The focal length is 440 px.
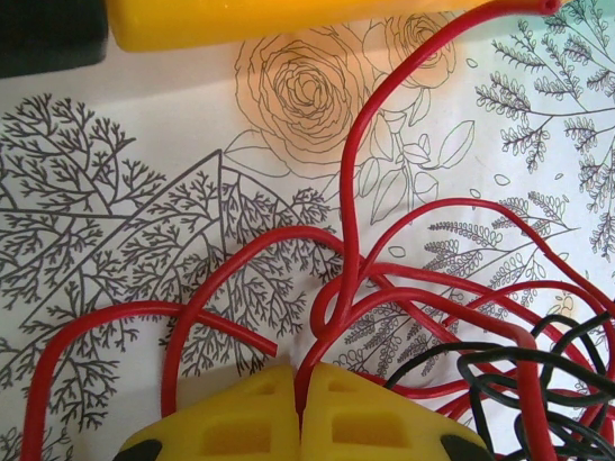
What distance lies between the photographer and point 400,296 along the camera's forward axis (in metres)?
0.11

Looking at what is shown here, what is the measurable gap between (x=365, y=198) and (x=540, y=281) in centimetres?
6.9

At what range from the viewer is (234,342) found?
92 millimetres

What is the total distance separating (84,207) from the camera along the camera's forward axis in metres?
0.08

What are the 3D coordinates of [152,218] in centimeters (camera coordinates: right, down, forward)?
(-3.1, -0.2, 8.6)

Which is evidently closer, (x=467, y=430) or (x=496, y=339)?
(x=467, y=430)

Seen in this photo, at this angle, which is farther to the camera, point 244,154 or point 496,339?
point 496,339

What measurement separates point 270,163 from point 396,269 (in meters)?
0.04

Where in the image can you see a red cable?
(346, 217)

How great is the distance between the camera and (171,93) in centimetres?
9.0

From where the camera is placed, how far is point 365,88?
114 mm

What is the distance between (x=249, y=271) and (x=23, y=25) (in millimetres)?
60

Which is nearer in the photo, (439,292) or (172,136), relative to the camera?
(172,136)

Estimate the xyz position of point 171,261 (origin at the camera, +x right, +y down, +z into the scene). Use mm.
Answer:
(-27, 6, 87)

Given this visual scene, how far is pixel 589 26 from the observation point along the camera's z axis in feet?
0.55

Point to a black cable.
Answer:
(545, 377)

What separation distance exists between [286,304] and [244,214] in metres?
0.02

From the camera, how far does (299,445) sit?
0.06 meters

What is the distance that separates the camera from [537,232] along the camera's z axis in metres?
0.14
